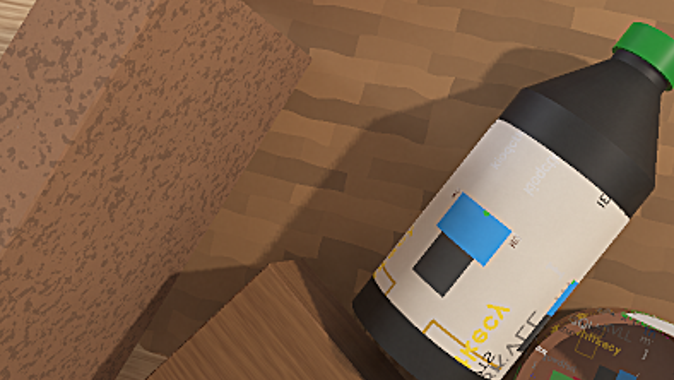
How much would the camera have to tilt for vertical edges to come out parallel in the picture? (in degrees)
75 deg.
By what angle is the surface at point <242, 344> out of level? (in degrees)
0 deg.
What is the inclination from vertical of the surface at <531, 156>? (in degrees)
70 deg.
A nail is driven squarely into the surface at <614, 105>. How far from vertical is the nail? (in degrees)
33 deg.
